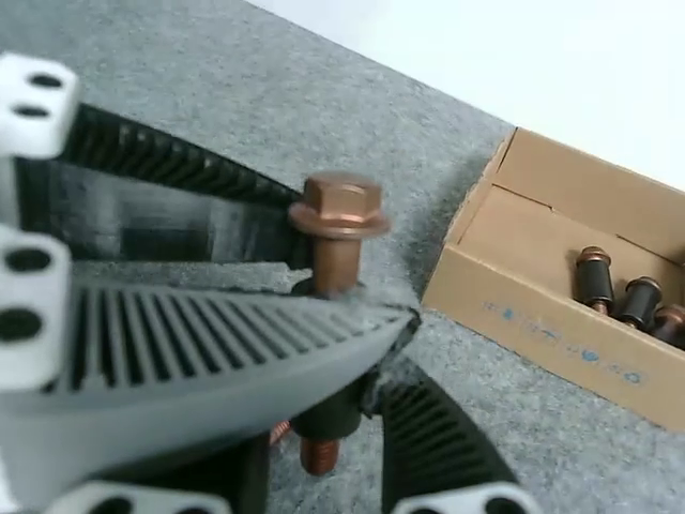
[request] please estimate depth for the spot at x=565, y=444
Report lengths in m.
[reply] 0.236 meters
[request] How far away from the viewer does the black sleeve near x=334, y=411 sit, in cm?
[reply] 10.5 centimeters
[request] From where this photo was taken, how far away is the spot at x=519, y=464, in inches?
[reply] 8.9 inches
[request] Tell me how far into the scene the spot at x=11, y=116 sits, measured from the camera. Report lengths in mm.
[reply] 76 millimeters
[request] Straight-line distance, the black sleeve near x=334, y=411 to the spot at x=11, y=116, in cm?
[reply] 8.0 centimeters
